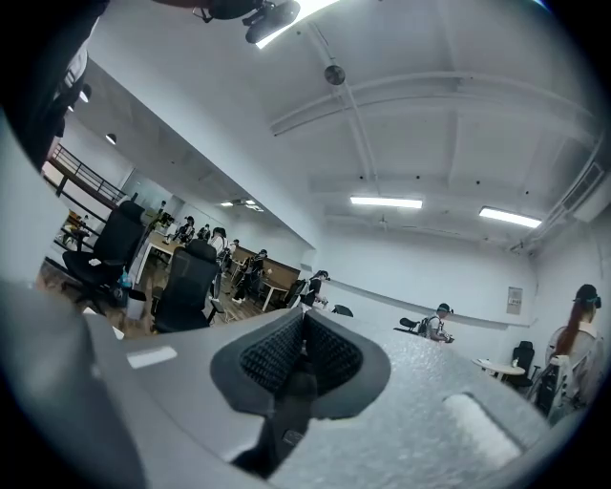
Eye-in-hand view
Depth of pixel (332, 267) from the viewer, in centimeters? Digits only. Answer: 362.1
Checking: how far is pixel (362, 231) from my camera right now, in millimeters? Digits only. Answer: 3575
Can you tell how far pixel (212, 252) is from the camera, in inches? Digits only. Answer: 53.9
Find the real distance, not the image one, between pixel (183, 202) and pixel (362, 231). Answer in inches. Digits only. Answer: 223.7
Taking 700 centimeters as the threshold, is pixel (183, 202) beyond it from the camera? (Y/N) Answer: N
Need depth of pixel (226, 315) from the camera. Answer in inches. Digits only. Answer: 90.0
